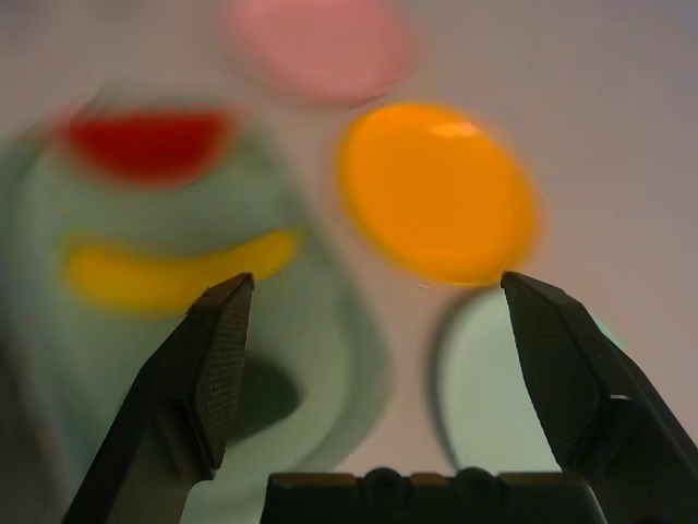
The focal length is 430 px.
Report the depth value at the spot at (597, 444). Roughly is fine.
8 cm
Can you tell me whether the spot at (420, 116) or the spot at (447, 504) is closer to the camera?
the spot at (447, 504)
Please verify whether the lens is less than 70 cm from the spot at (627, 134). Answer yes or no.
yes
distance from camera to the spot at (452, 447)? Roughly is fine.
30 cm
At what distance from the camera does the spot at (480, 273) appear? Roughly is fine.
36 cm
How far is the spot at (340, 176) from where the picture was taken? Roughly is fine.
37 cm
